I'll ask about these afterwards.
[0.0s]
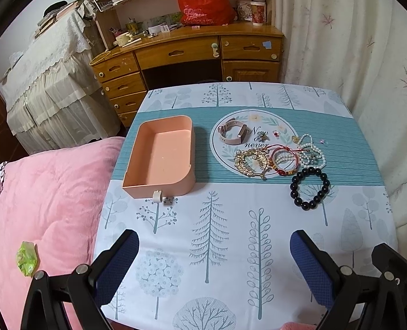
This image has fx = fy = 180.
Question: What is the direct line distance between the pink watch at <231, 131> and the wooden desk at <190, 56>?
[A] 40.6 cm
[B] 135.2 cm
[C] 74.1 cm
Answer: [C] 74.1 cm

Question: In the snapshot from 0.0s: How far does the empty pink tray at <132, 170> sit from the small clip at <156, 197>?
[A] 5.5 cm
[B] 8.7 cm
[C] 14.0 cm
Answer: [B] 8.7 cm

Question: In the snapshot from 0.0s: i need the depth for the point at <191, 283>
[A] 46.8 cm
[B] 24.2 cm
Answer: [B] 24.2 cm

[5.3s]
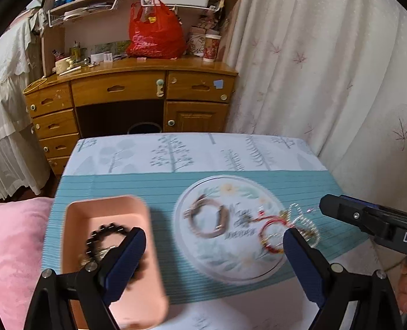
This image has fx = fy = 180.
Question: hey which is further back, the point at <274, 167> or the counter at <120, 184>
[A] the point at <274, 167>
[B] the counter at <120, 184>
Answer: [A] the point at <274, 167>

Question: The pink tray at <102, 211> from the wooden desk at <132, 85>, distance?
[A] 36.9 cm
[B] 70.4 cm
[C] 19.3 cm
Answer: [B] 70.4 cm

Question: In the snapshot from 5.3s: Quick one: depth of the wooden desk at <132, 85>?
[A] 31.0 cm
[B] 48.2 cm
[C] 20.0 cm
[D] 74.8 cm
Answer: [D] 74.8 cm

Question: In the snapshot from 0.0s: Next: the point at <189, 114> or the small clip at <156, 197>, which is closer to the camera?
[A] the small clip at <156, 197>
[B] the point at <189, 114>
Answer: [A] the small clip at <156, 197>

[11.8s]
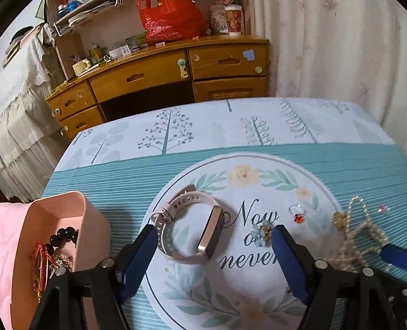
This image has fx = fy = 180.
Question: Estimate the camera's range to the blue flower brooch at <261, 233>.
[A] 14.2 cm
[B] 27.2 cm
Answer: [A] 14.2 cm

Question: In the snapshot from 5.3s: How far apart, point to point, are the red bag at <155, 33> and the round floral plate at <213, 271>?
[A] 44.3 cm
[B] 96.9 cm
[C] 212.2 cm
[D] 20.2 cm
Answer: [B] 96.9 cm

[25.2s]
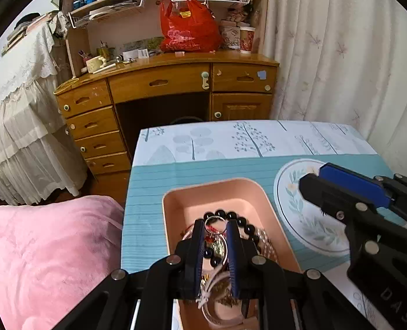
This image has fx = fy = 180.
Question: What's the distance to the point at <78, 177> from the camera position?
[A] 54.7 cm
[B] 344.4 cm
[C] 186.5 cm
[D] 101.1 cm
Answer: [D] 101.1 cm

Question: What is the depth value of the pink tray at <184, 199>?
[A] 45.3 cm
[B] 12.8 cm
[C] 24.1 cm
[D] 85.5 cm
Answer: [C] 24.1 cm

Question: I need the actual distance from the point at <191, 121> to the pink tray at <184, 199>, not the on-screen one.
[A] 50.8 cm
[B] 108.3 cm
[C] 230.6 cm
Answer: [B] 108.3 cm

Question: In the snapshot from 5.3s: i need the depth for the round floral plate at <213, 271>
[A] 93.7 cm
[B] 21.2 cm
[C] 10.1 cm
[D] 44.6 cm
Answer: [B] 21.2 cm

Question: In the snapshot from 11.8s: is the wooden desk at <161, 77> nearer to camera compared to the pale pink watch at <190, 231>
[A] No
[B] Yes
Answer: [A] No

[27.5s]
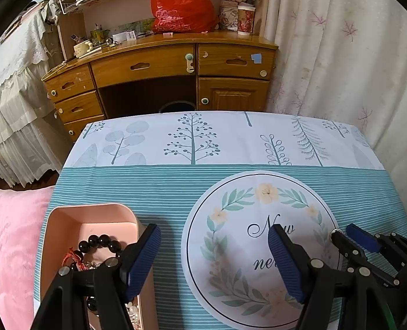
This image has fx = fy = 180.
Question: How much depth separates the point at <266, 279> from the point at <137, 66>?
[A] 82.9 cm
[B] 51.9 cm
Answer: [B] 51.9 cm

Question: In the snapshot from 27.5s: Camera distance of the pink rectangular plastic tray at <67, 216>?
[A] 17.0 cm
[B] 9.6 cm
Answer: [A] 17.0 cm

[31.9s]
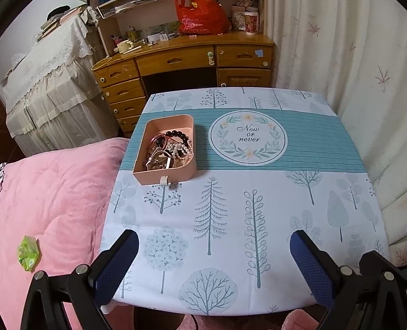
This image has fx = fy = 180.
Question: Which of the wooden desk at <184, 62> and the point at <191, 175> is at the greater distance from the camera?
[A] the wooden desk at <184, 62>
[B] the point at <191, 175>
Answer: [A] the wooden desk at <184, 62>

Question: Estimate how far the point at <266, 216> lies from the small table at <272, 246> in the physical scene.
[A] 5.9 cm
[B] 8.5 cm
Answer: [A] 5.9 cm

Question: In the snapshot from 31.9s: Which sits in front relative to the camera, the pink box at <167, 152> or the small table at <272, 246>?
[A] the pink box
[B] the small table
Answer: [B] the small table

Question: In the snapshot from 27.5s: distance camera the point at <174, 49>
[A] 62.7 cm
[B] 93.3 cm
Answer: [A] 62.7 cm

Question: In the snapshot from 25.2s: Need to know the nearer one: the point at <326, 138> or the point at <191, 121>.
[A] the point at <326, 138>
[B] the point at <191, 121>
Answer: [A] the point at <326, 138>

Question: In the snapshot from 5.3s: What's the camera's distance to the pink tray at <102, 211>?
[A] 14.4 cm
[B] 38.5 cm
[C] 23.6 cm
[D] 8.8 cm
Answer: [C] 23.6 cm

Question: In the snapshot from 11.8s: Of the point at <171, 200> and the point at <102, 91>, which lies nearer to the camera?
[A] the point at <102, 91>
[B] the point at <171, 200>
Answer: [B] the point at <171, 200>

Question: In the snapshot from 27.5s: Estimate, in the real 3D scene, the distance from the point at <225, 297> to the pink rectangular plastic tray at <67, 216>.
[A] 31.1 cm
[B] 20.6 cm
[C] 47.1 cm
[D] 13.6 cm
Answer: [B] 20.6 cm

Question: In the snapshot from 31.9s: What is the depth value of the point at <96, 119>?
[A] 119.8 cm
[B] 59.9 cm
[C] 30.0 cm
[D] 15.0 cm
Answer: [A] 119.8 cm

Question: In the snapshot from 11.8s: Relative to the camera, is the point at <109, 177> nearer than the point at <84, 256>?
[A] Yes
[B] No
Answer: [B] No

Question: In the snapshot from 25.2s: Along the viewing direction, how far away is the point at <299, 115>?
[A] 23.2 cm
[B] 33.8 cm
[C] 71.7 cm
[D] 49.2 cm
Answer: [C] 71.7 cm

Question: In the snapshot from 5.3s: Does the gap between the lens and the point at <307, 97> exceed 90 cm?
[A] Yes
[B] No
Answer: [B] No

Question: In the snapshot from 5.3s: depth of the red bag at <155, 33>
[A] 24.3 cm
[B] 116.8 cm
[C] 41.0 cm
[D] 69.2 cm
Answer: [D] 69.2 cm

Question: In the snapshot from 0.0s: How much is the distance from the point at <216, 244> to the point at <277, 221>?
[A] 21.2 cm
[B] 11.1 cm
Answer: [B] 11.1 cm

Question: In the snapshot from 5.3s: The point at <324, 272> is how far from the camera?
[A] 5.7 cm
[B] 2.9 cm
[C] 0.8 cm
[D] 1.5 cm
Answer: [A] 5.7 cm

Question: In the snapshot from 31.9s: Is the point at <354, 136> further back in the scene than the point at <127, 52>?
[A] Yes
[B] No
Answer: [B] No

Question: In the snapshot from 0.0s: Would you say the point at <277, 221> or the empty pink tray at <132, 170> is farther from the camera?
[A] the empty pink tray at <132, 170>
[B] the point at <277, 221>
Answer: [A] the empty pink tray at <132, 170>

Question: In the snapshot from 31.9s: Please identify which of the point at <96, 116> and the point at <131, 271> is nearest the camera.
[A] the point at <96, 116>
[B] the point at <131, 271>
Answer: [B] the point at <131, 271>

